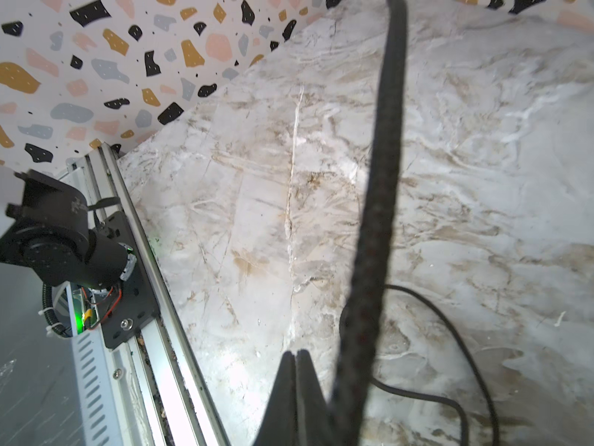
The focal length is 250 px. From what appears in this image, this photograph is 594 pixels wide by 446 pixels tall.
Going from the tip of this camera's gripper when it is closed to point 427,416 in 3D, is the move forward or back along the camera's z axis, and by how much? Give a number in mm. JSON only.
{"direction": "forward", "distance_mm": 125}

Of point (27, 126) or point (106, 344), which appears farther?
point (27, 126)

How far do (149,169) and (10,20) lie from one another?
265mm

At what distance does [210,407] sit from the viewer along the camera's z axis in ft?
0.862

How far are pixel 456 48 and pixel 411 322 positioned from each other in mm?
440

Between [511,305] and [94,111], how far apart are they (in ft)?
2.344

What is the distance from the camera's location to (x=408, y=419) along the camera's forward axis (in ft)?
0.728

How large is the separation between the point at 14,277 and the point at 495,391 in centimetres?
65.2

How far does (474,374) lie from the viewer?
22.6 cm

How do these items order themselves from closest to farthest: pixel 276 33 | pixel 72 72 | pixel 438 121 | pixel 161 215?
pixel 438 121 → pixel 161 215 → pixel 72 72 → pixel 276 33

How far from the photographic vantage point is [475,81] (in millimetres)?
384

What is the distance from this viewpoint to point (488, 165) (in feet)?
1.034

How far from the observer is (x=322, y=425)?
0.061m

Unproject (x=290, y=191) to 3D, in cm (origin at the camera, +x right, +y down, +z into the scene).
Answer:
(-1.0, -4.2, 36.4)

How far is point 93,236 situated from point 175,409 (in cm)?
21.2

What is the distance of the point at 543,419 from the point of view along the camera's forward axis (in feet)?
0.669

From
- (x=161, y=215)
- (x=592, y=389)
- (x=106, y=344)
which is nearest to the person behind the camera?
(x=592, y=389)

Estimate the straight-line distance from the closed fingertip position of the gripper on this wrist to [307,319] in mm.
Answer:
190

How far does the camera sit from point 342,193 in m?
0.343

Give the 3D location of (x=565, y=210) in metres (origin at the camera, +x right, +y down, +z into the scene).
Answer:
(0.291, -0.013, 0.272)

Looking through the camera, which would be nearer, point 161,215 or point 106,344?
point 106,344

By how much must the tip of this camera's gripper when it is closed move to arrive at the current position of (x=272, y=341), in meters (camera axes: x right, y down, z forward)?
(-0.026, 0.072, 0.181)

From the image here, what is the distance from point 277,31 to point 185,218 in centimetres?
50.3

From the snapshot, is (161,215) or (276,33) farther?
(276,33)

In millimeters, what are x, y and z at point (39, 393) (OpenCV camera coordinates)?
(-312, 194, 303)

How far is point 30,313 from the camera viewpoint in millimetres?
360

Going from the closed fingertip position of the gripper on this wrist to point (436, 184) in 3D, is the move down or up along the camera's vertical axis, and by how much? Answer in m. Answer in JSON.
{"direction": "up", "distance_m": 0.095}
